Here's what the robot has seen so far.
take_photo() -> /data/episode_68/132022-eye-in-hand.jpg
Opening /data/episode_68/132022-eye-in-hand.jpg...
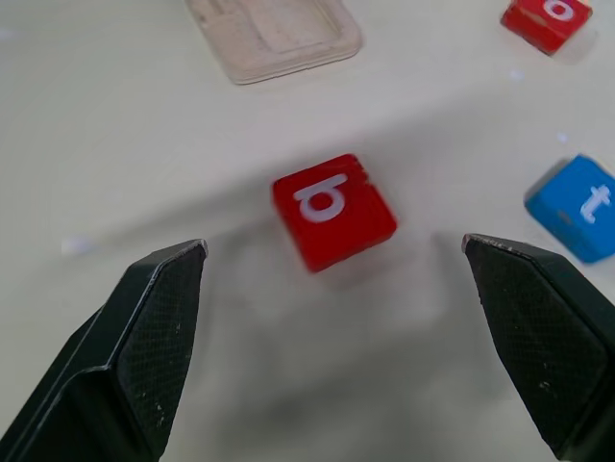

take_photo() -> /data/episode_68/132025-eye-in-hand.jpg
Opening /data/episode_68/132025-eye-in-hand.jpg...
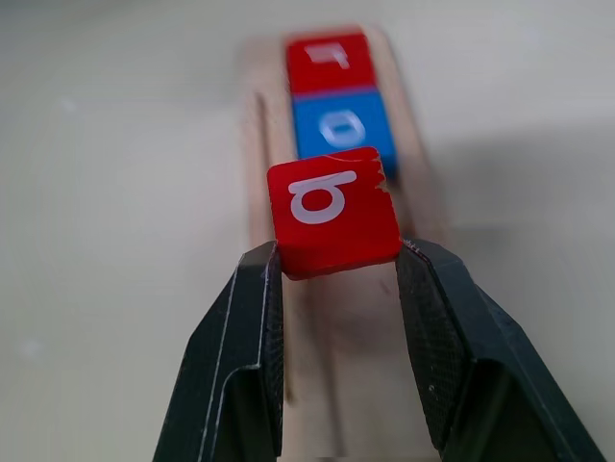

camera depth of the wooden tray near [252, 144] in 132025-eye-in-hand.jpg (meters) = 0.137
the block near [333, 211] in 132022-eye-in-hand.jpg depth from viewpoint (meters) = 0.118
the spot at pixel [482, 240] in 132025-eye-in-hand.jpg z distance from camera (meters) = 0.118
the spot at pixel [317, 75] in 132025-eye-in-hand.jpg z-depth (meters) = 0.139
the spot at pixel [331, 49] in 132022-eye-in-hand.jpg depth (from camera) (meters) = 0.164
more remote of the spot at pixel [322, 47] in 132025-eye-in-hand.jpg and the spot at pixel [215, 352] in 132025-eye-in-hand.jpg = spot at pixel [322, 47] in 132025-eye-in-hand.jpg
